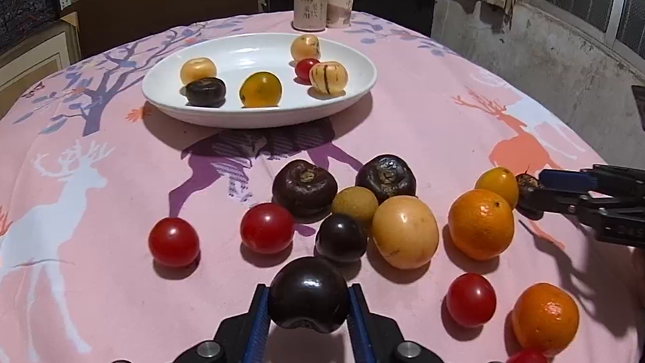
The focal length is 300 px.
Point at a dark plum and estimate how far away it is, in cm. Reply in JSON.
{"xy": [310, 296], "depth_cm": 10.7}
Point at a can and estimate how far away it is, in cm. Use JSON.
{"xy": [310, 9], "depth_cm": 46.7}
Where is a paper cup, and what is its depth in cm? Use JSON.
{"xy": [340, 8], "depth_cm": 49.3}
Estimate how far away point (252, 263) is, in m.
0.17
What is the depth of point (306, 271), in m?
0.11
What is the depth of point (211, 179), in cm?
21.8
